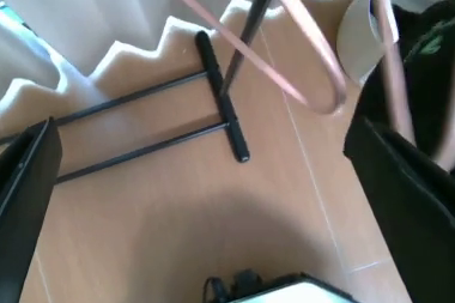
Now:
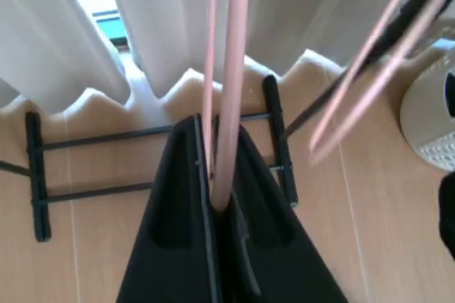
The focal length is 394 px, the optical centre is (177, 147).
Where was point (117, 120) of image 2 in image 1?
[54, 106]
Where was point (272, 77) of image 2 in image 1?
[203, 33]
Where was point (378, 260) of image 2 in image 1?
[337, 197]
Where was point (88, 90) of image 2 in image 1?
[15, 81]
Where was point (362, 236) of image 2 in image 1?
[317, 177]
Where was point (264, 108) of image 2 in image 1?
[200, 66]
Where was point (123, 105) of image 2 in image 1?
[56, 90]
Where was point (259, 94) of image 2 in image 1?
[193, 52]
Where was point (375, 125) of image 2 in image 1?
[314, 63]
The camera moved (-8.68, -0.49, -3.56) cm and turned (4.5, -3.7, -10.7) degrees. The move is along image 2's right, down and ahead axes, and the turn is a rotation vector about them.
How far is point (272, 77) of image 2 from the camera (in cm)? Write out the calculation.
In image 1: (203, 33)
Lens distortion: small
Without the rotation = (203, 33) rotated by (-4.5, 3.7, 10.7) degrees = (246, 74)
Parallax in x = 246 - 272 = -26 px
Pixels from centre = 246 - 177 = 69 px
Depth = (focal length * move right - pixels from centre * move ahead) / parallax = (394 * (-8.68) - 69 * (-3.56)) / (-26) = (-3419.92 - (-245.64)) / (-26) = -3174.28 / (-26) = 122.1 cm
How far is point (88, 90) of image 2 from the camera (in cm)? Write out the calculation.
In image 1: (15, 81)
Lens distortion: small
Without the rotation = (15, 81) rotated by (-4.5, 3.7, 10.7) degrees = (57, 88)
Parallax in x = 57 - 88 = -31 px
Pixels from centre = 57 - 177 = -120 px
Depth = (focal length * move right - pixels from centre * move ahead) / parallax = (394 * (-8.68) - (-120) * (-3.56)) / (-31) = (-3419.92 - 427.2) / (-31) = -3847.12 / (-31) = 124.1 cm
